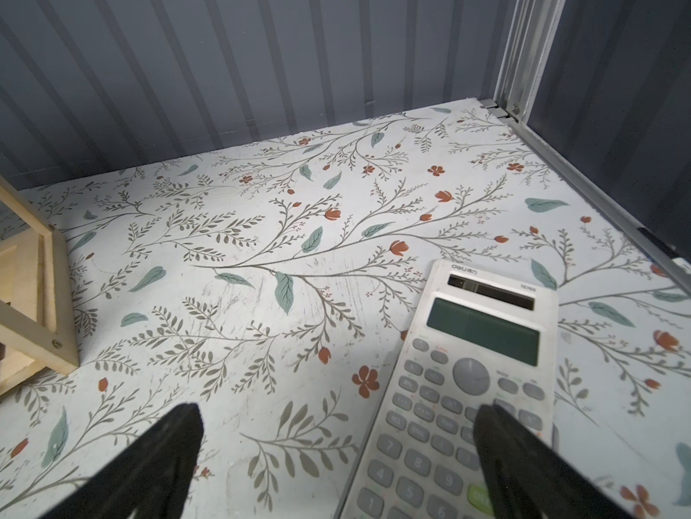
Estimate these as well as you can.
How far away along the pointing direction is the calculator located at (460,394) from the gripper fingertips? 1.9 inches
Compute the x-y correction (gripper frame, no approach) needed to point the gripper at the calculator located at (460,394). Right by 2.5 inches and down by 1.9 inches
